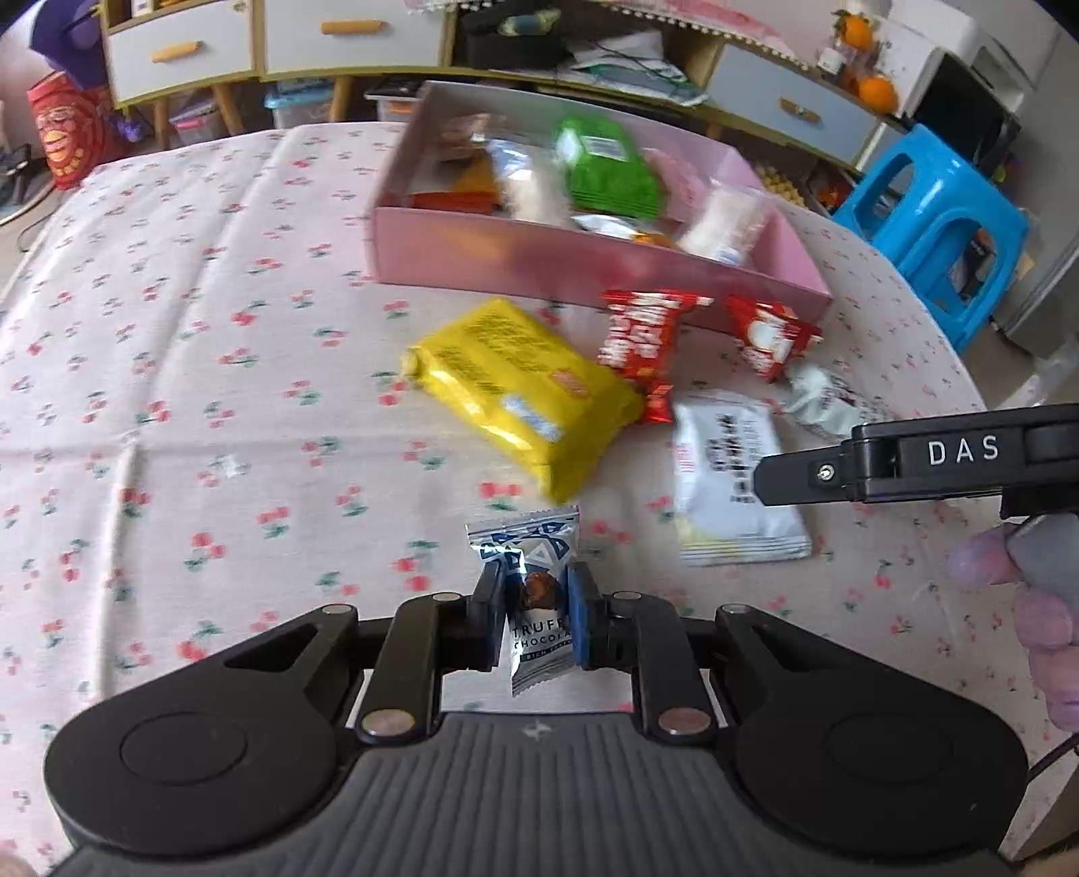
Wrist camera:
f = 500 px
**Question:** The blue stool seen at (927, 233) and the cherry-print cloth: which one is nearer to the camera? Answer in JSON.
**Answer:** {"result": "cherry-print cloth"}

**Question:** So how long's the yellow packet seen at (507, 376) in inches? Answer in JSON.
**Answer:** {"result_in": 3.2}

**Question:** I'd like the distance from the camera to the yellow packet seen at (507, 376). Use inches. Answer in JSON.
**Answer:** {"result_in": 7.4}

